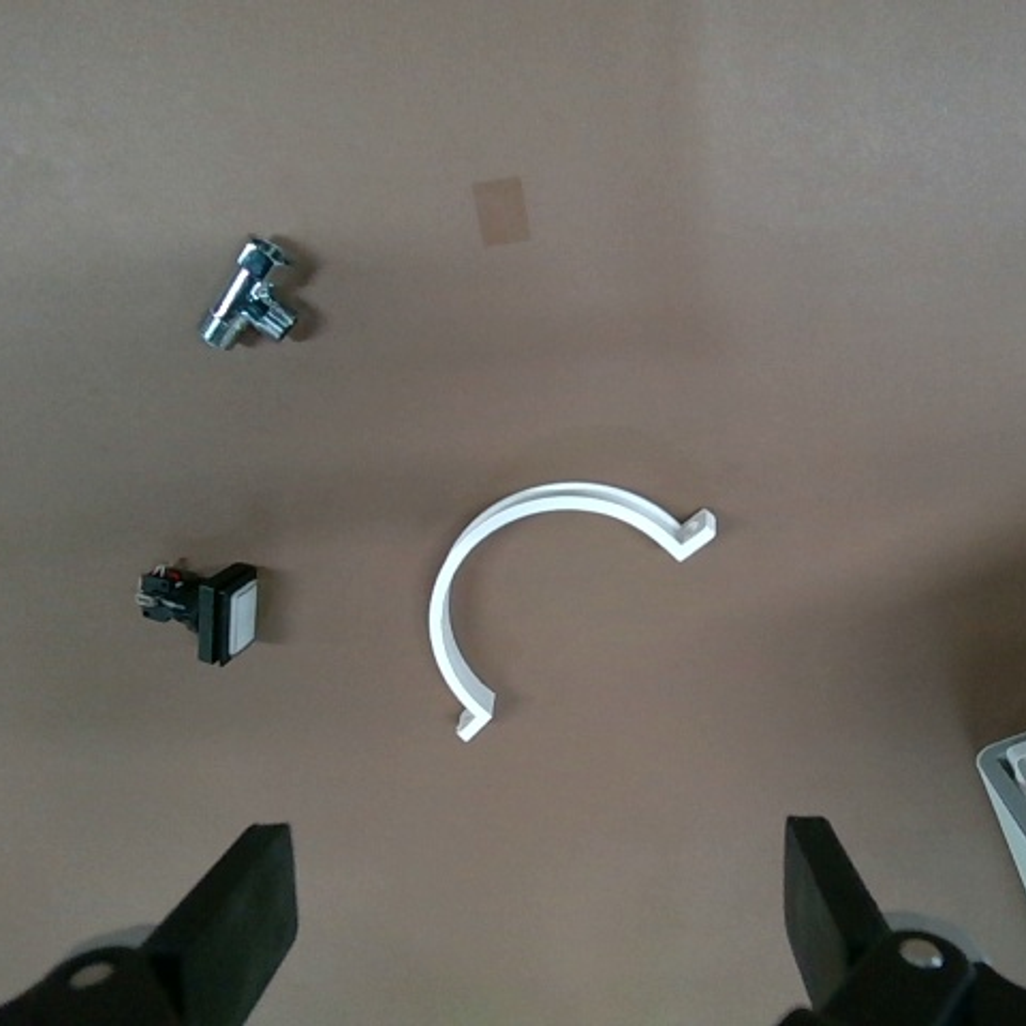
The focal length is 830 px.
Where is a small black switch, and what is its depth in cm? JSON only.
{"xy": [206, 608], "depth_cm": 45.0}
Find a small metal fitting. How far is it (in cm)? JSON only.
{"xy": [251, 298], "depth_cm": 40.7}
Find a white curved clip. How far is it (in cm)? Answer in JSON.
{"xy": [486, 526], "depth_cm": 45.0}
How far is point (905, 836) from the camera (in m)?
0.550
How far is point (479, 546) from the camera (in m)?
0.471
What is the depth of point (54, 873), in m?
0.560
